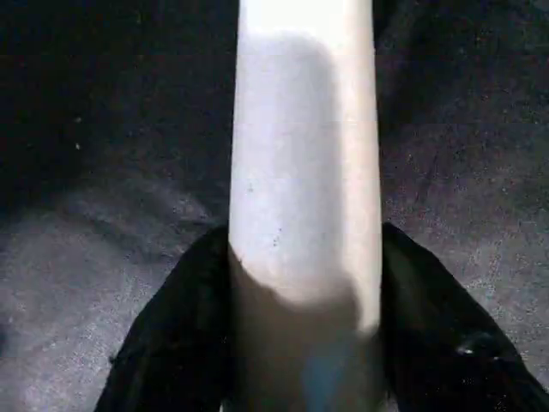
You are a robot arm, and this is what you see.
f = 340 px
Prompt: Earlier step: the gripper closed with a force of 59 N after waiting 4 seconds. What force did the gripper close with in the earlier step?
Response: 59 N

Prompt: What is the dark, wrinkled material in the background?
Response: It looks like a dark piece of cloth.

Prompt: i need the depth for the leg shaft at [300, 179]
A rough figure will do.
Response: about 8 centimetres

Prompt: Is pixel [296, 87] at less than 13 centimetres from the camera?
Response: yes

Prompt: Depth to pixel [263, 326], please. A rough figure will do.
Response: about 8 centimetres

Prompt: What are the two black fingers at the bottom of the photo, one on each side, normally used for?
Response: They are normally used for gripping and holding objects.

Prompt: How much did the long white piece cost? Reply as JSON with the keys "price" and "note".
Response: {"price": null, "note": "The photo can't show what it cost."}

